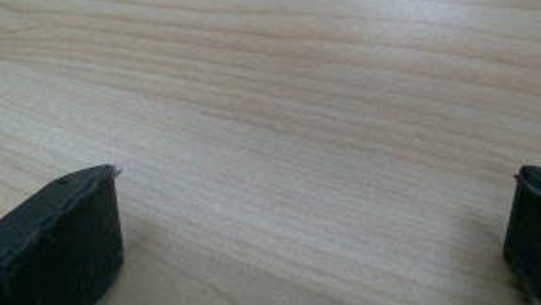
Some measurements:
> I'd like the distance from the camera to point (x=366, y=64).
12.2cm
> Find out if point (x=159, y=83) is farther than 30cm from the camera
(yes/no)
no
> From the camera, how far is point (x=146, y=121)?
11.5cm
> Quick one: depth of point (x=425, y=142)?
11.0cm
